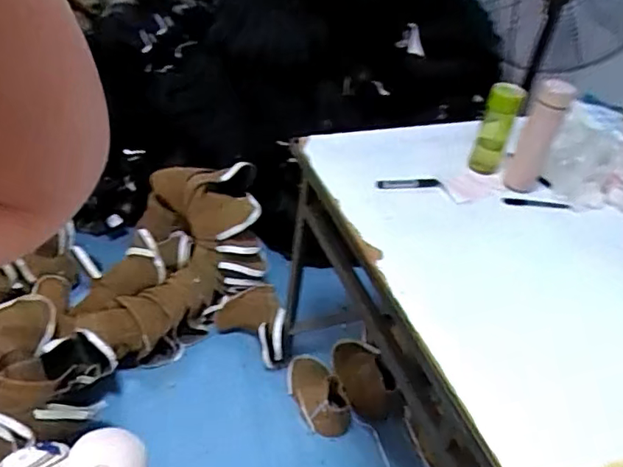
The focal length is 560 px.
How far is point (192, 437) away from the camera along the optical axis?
4.955 ft

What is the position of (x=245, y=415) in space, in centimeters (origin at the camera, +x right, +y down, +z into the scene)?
(-18.9, 52.3, 159.3)

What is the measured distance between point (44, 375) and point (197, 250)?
62.3 cm

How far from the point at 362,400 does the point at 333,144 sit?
2.549 ft

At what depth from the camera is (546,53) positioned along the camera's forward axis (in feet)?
6.549

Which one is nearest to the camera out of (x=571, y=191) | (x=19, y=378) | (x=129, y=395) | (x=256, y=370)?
(x=571, y=191)

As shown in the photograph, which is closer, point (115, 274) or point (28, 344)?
point (28, 344)

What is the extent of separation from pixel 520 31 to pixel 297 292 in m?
1.353

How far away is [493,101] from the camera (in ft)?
4.059

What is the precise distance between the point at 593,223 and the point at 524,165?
197 millimetres

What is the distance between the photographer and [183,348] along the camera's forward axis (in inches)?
69.89

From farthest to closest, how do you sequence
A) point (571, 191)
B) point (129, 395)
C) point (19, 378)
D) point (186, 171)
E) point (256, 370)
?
point (186, 171), point (256, 370), point (129, 395), point (19, 378), point (571, 191)

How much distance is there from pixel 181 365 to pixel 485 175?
106.5cm

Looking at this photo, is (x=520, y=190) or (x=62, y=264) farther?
(x=62, y=264)

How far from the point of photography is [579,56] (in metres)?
1.967

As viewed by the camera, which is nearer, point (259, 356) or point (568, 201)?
point (568, 201)

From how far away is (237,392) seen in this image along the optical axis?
65.20 inches

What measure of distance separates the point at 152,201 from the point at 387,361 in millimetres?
999

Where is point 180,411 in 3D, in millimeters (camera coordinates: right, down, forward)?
(-372, 503, 1572)

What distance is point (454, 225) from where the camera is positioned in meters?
1.272

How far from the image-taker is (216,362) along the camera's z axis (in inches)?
68.45

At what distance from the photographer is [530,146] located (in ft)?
4.096

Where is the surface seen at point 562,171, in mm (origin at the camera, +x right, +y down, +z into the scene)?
(565, -140, 1253)
